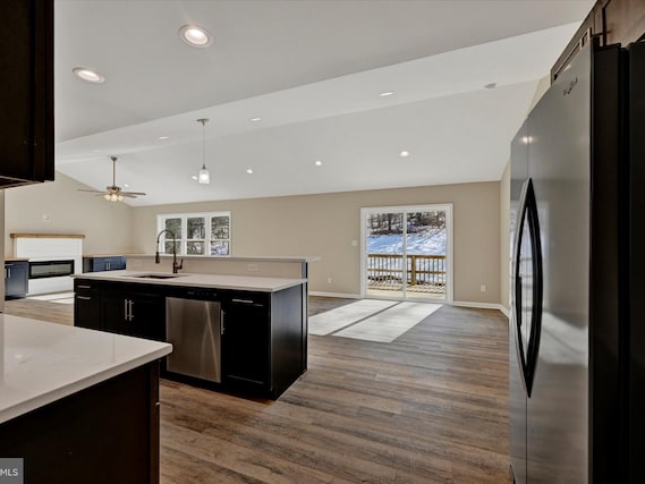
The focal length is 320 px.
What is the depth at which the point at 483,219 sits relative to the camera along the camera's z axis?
630 centimetres

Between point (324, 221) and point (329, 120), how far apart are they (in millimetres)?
2972

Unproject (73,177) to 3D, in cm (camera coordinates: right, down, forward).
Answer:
(-675, -175, 838)

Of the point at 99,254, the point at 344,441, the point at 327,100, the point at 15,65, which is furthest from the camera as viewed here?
the point at 99,254

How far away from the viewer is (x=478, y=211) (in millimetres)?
6343

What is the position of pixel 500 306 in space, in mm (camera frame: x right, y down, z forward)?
(3271, 1194, 6115)

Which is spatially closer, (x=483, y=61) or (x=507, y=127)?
(x=483, y=61)

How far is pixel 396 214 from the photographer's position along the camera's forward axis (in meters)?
7.04

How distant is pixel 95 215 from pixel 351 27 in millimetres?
9658

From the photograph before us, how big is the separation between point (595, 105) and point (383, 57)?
1800 millimetres

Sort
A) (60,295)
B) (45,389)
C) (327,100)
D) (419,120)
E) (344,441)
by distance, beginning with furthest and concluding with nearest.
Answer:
(60,295), (419,120), (327,100), (344,441), (45,389)

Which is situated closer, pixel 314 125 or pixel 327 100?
pixel 327 100

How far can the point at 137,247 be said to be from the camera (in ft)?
32.3

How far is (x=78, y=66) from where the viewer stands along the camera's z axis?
2.36 m

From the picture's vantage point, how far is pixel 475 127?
4.73 meters

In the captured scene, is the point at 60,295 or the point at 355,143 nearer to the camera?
the point at 355,143

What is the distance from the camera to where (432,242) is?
677 centimetres

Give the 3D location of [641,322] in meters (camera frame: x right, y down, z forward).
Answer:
(0.73, 0.18, 0.78)

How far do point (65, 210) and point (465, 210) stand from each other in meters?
9.77

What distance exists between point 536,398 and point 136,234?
35.9 feet

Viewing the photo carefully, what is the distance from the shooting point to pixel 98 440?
90cm

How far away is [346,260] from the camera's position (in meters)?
7.30

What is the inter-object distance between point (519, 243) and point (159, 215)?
33.0 feet
